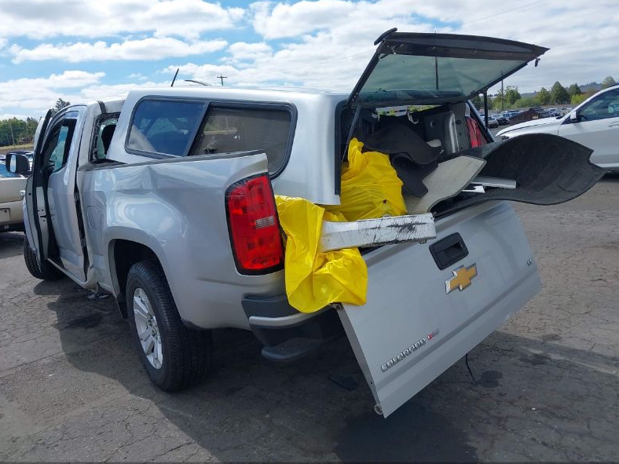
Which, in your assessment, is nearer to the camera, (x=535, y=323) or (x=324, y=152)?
(x=324, y=152)

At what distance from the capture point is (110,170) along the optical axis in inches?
158

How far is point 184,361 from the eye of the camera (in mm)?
3543

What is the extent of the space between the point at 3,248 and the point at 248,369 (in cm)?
737

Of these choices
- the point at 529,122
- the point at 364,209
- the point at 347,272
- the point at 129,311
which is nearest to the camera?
the point at 347,272

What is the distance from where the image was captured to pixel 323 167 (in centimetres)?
297

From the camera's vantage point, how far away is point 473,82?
13.7 feet

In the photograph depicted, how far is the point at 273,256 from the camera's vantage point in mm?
2857

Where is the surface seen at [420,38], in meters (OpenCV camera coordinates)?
(0.58, -1.02, 2.96)

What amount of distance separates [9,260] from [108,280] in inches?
203

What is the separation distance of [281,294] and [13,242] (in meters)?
9.00

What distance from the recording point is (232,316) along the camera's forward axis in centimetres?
308

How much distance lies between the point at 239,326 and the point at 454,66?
2.19 meters

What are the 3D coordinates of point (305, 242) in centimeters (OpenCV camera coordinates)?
(-2, 5, 278)

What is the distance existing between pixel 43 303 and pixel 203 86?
3445 millimetres

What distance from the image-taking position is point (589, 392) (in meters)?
3.37

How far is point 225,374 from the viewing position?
3.98 meters

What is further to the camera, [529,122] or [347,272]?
[529,122]

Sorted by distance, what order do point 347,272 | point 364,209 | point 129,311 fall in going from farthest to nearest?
point 129,311
point 364,209
point 347,272

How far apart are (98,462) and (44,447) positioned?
0.42 metres

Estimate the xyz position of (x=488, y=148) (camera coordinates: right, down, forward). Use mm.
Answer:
(1208, -561, 3792)

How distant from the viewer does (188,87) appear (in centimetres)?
401
